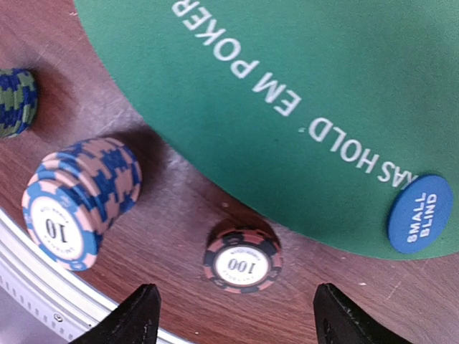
Question: If the blue disc at pixel (423, 207) started tipping sideways toward the chip at pixel (242, 257), which side of the blue disc at pixel (423, 207), right or left as the camera sees it, would need a brace?
Answer: Left.

Question: Which direction, left or right, should a viewer glance to move from the chip at pixel (242, 257) over to the blue disc at pixel (423, 207) in this picture?
Answer: Right.

